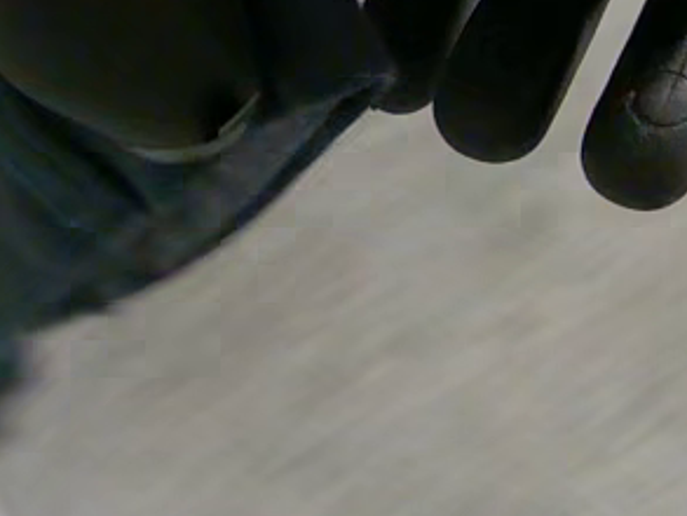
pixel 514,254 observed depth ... 0.557 meters
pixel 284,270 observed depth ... 0.584 meters
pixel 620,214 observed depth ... 0.547 meters
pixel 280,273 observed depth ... 0.584 meters
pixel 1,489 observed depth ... 0.606 meters
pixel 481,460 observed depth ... 0.550 meters
